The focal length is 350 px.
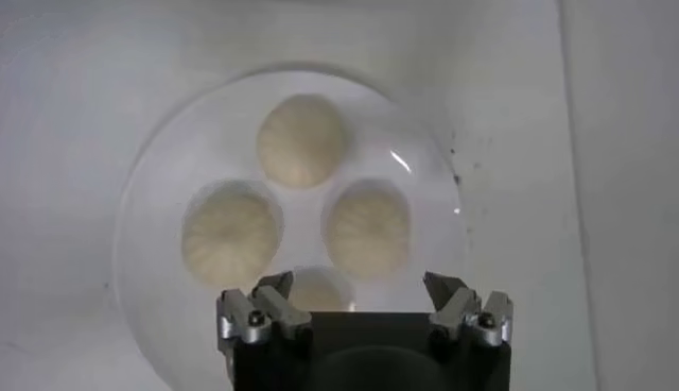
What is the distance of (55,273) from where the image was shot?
294mm

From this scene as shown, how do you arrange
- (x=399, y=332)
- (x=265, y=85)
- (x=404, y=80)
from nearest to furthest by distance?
(x=399, y=332)
(x=265, y=85)
(x=404, y=80)

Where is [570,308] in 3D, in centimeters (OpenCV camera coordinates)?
(23.5, 11.5, 35.6)

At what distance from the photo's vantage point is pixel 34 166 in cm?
29.7

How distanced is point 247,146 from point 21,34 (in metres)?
0.218

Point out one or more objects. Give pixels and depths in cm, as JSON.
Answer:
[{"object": "baozi", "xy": [303, 140], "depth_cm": 32.1}]

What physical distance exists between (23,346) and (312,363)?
30.5 cm

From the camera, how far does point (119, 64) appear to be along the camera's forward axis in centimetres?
31.3

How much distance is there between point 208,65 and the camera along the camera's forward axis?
323 millimetres

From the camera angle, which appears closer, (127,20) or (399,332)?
(399,332)

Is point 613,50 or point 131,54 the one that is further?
point 613,50

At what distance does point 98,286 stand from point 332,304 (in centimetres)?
20.3

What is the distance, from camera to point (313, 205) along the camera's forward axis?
1.059 ft

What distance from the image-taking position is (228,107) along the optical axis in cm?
30.5

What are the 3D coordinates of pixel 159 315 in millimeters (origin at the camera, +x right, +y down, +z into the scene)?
(-156, 100, 294)

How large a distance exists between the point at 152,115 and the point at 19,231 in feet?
0.478

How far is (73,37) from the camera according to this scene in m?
0.309

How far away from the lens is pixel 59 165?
0.984 feet
